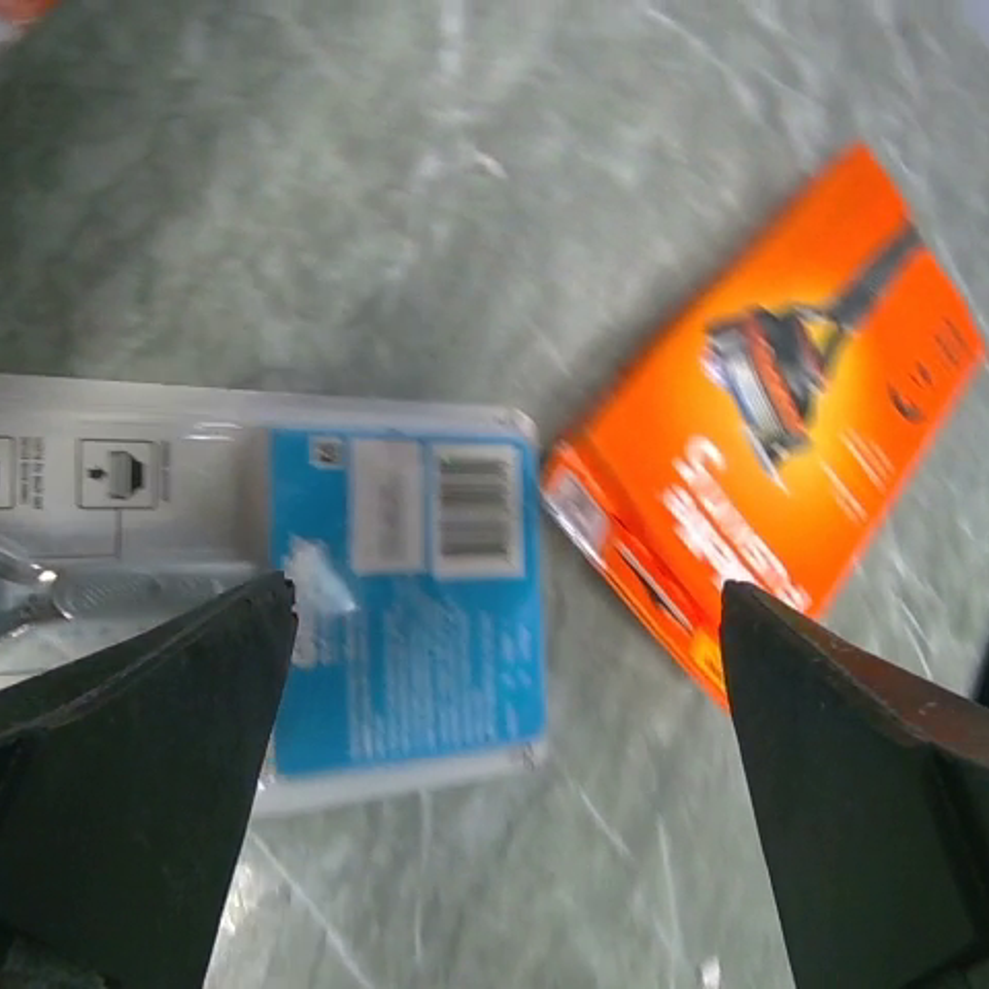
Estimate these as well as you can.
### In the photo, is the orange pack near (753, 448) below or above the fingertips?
The orange pack near (753, 448) appears above the fingertips in the photo.

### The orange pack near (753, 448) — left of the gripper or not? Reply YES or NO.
NO

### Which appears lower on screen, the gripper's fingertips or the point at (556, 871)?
In the photo, the point at (556, 871) appears lower than the gripper's fingertips.

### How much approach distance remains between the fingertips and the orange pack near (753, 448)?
It's 0.095 metres.

